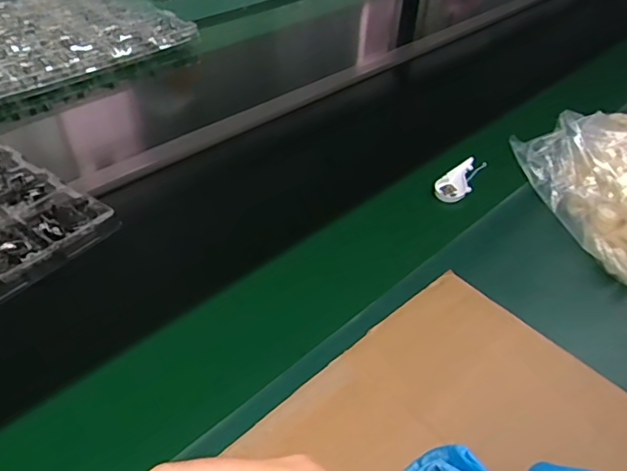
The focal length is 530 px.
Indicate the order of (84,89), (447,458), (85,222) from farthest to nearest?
(84,89) → (85,222) → (447,458)

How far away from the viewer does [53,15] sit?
1.203 m

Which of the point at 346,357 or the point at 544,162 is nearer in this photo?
the point at 346,357

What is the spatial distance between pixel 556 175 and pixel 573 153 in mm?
39

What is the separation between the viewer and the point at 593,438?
52.4cm

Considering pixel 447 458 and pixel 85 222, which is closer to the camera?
pixel 447 458

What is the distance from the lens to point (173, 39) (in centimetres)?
113.3

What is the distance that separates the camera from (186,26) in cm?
114.6

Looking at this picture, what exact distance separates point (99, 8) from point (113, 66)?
0.294 meters

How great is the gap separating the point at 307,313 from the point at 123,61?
732mm

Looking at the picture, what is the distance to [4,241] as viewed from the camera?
66.2cm

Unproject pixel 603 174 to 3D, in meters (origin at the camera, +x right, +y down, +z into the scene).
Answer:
(0.335, -0.070, 0.610)

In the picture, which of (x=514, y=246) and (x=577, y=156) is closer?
(x=577, y=156)

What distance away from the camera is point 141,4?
126.5cm

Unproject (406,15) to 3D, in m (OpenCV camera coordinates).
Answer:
(0.302, -0.715, 1.716)

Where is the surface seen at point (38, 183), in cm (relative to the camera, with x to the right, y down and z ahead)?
(-39.1, -7.5, 75.1)

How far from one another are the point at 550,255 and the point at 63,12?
1.172 meters

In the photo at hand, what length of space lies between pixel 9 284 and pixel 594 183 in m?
0.676

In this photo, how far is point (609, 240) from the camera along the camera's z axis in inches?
26.56

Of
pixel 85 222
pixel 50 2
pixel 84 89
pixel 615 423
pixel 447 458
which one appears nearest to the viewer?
pixel 447 458

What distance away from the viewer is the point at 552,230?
2.099 feet

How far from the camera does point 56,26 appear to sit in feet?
3.790

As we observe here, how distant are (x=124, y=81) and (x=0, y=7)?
1.238 feet
